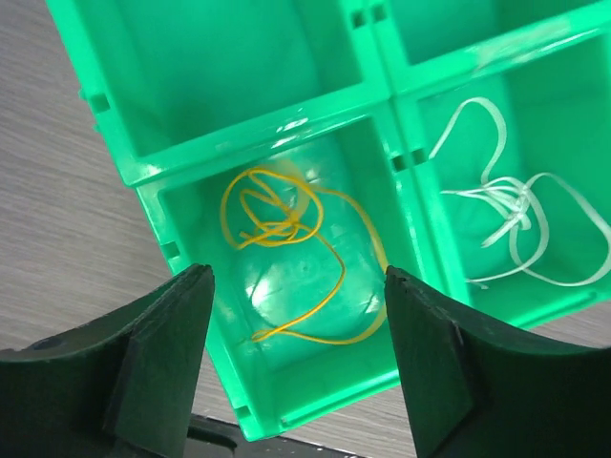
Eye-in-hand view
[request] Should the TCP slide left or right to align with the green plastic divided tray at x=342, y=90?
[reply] right
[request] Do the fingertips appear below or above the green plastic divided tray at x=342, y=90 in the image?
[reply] below
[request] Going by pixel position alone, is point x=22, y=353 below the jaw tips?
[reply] yes
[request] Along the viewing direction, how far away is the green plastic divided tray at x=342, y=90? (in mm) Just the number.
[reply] 157
